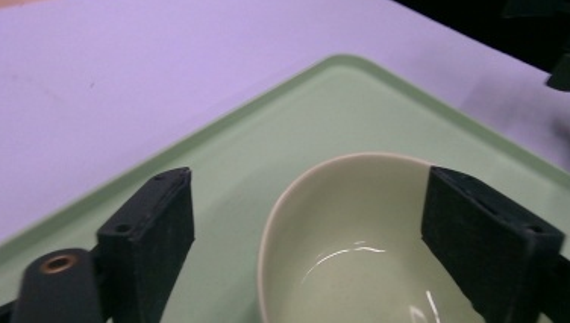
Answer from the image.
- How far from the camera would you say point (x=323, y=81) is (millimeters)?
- Around 299 millimeters.
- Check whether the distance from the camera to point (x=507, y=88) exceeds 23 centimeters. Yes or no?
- Yes.
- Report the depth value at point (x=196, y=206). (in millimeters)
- Around 188 millimeters.
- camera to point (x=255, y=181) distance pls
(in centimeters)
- Around 21.0 centimeters.
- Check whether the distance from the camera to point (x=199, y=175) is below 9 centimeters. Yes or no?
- No.
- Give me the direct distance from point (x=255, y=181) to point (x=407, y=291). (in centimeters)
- Around 10.8 centimeters.
